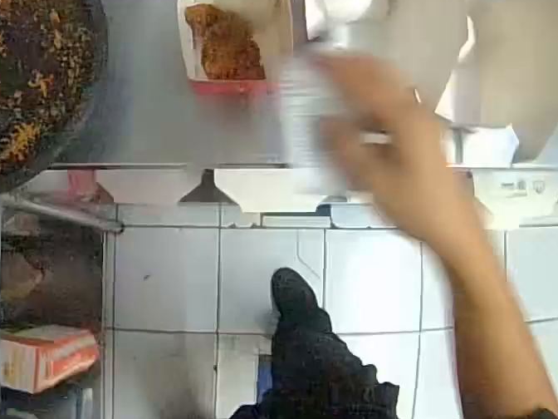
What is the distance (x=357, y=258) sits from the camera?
1464mm

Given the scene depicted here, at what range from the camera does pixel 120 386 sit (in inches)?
53.00

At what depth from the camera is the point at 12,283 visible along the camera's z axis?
1169mm

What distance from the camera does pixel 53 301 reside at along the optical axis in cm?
123.8

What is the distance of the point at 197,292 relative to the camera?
1398mm

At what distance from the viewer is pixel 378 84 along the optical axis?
32.6 cm

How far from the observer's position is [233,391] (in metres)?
1.398

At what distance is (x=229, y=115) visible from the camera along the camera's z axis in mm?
859

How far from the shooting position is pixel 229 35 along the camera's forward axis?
573mm
